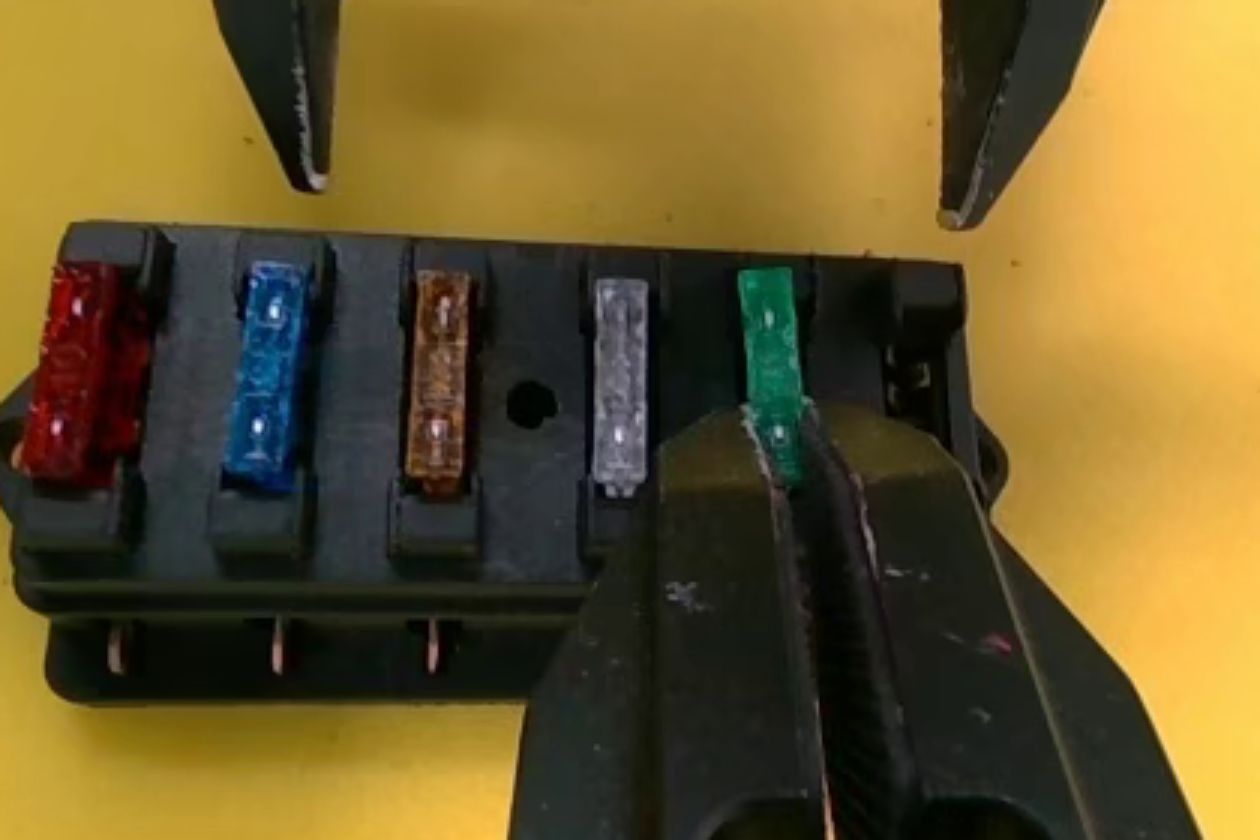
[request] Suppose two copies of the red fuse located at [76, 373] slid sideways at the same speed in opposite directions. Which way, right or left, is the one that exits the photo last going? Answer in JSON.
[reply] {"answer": "right"}
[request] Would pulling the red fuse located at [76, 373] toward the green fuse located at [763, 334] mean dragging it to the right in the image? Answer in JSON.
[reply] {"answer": "yes"}
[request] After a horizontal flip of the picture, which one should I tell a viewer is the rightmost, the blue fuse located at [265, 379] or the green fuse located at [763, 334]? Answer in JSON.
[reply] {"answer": "the blue fuse"}
